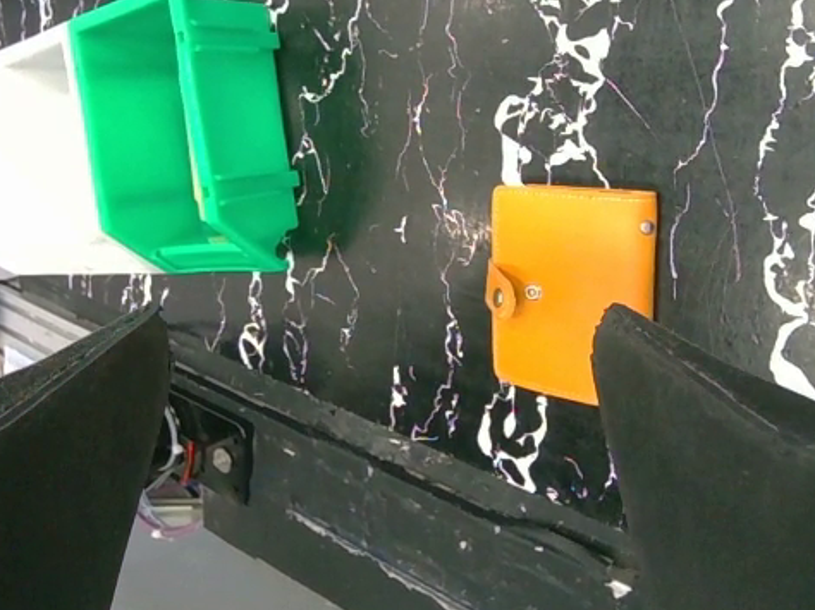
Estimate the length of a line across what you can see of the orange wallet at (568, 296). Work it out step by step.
Physical size ~ 10.6 cm
Edge pixels: (563, 397), (575, 188)
Size in pixels = sqrt((575 - 563)**2 + (397 - 188)**2) = 209 px
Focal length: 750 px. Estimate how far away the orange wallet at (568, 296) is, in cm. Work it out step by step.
Depth = focal length * physical size / size in pixels = 750 * 10.6 / 209 = 38.0 cm
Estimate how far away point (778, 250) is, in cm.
31.9
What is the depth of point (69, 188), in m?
0.62
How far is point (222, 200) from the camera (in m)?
0.43
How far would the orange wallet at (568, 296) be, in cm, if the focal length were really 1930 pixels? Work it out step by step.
Depth = focal length * physical size / size in pixels = 1930 * 10.6 / 209 = 97.9 cm
